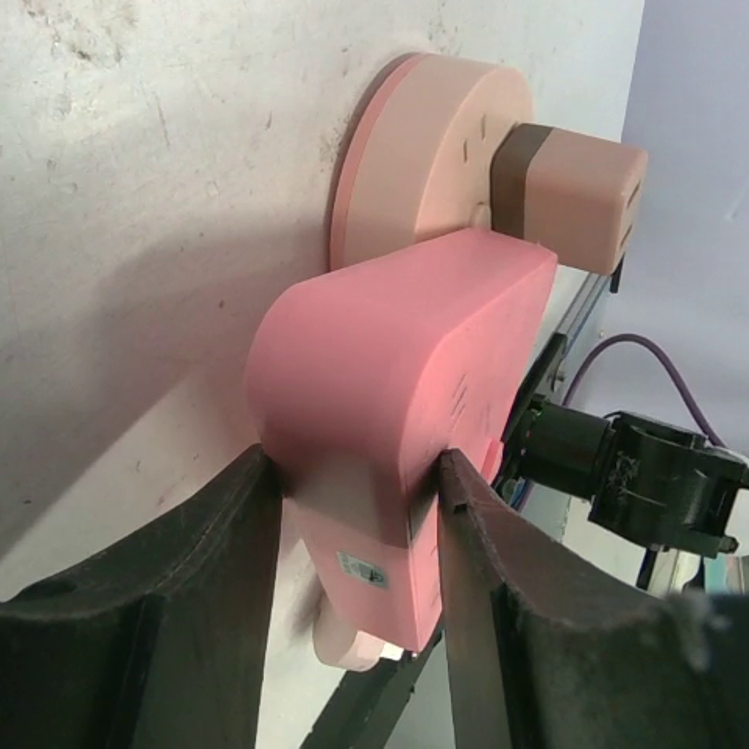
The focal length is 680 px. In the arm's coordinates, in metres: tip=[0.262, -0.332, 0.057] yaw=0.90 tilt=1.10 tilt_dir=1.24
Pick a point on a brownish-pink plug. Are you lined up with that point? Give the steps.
Brownish-pink plug: pixel (570, 173)
Spot straight below the gripper: (187, 397)
Gap right in the picture ≈ 0.116 m
Gap up in the picture ≈ 0.035 m
Picture right, in the arm's axes = (cos(yaw), sin(yaw)) = (cos(0.90), sin(0.90)) = (0.622, 0.783)
Picture up, in the arm's axes = (-sin(yaw), cos(yaw)) = (-0.783, 0.622)
Move = gap right · picture right + gap up · picture up = 0.116 · (0.622, 0.783) + 0.035 · (-0.783, 0.622) = (0.045, 0.113) m
New position = tip + move = (0.262, -0.332) + (0.045, 0.113) = (0.307, -0.219) m
Distance to move = √(0.045² + 0.113²) = 0.122 m
Lined up (within 0.02 m)? 0.122 ≥ 0.02, so no
